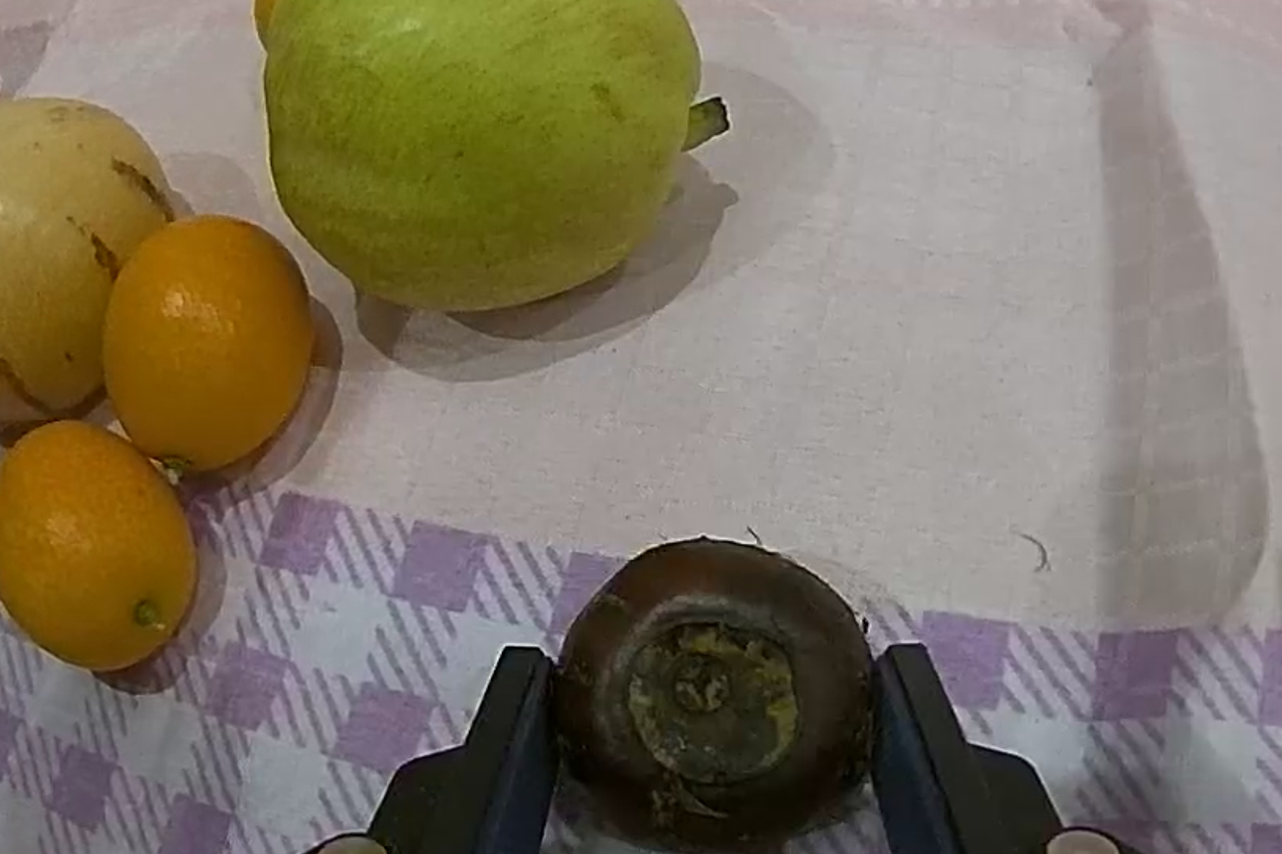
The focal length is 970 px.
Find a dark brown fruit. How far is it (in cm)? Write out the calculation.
Position in the image: (711, 699)
Edge pixels: (552, 695), (869, 695)
Apparent size = 869 - 552 = 317 px
True size ≈ 3.7 cm
Depth = focal length · true size / apparent size = 970 · 3.7 / 317 = 11.3 cm
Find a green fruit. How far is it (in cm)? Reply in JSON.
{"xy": [475, 74], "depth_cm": 11.0}
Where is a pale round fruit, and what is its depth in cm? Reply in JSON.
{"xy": [11, 238], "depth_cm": 12.6}
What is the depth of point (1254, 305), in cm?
13.3
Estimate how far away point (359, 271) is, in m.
0.129
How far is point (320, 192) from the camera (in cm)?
11.9
